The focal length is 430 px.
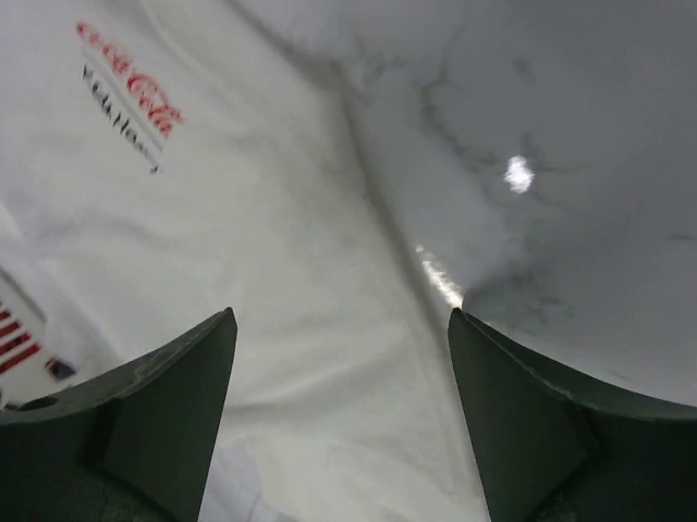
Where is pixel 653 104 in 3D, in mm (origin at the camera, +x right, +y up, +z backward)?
(66, 34, -90)

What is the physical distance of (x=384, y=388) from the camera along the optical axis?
20.7 cm

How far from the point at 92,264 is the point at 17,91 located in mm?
153

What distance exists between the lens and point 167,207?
0.241 metres

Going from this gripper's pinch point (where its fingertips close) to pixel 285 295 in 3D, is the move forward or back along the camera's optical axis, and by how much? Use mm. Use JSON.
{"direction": "forward", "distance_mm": 66}

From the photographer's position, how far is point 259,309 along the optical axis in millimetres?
239

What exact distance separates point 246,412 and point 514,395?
29.0cm

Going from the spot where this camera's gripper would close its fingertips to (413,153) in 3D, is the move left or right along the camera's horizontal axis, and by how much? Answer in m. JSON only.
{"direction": "right", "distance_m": 0.022}

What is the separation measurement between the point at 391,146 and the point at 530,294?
0.063 m

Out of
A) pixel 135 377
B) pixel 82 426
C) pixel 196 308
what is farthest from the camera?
pixel 196 308

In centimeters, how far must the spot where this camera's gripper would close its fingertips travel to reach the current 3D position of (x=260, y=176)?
7.2

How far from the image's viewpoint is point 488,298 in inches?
5.60

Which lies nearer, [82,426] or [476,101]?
[82,426]

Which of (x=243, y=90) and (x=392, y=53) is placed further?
(x=243, y=90)

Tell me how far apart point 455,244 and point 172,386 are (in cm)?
9.3

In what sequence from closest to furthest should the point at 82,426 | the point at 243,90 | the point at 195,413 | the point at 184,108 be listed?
the point at 82,426 → the point at 195,413 → the point at 243,90 → the point at 184,108

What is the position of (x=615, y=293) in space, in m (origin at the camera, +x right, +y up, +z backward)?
(0.074, -0.009, -0.116)

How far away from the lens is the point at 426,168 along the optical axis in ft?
0.428

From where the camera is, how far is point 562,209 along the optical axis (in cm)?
11.3

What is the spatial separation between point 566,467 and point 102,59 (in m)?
0.242

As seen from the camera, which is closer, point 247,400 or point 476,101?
point 476,101

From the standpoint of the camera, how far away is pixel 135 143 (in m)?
0.225

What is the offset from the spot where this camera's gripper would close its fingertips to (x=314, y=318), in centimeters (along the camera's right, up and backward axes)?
(-1.4, -0.7, -6.2)

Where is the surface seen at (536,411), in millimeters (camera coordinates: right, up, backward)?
(37, -29, -82)

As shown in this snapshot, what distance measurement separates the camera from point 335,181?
155mm

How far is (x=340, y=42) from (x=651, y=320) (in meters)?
0.117

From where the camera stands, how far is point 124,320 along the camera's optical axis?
40.9cm
